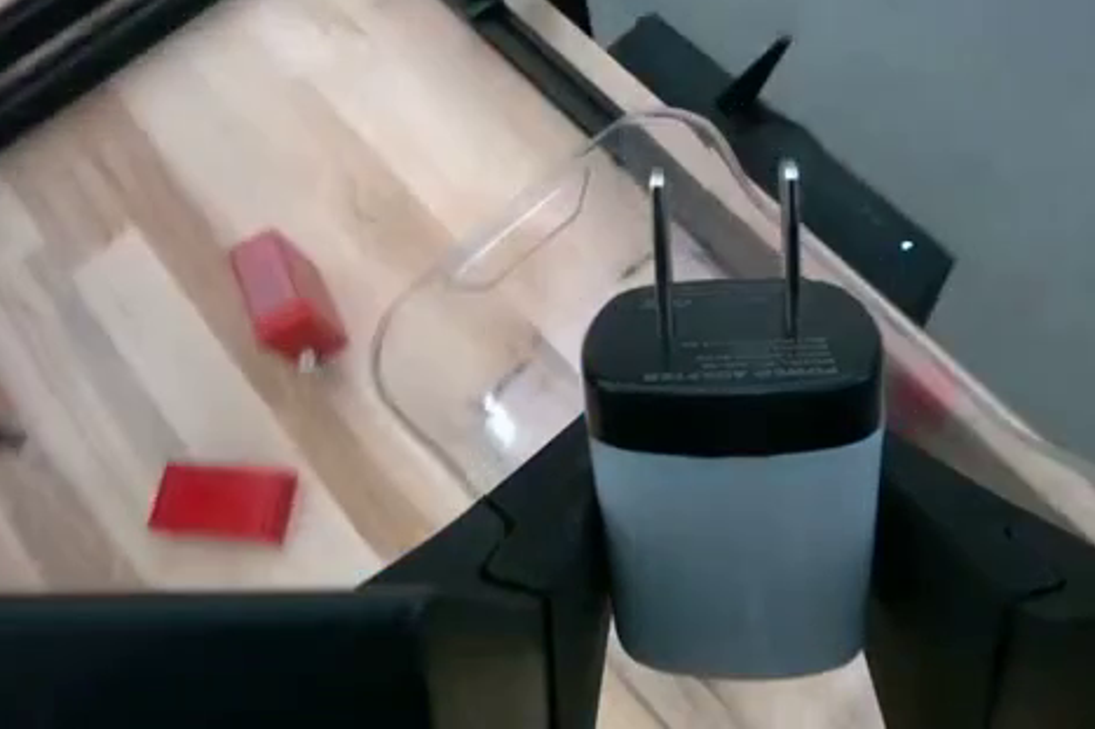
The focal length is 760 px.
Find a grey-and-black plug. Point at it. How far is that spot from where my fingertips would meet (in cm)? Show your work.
Where the fingertips would meet: at (730, 441), depth ~ 10.9 cm
Grey-and-black plug: at (730, 364), depth ~ 7.4 cm
Forward = object depth - fingertip depth = 7.4 - 10.9 = -3.5 cm
Right of the fingertips ~ -0.3 cm
Down from the fingertips ~ -1.3 cm
Distance = sqrt(forward**2 + right**2 + down**2) = sqrt((-3.5)**2 + (-0.3)**2 + (-1.3)**2) = 3.7 cm
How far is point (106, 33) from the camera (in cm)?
47.2
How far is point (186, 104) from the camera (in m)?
0.467
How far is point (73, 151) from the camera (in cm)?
46.1
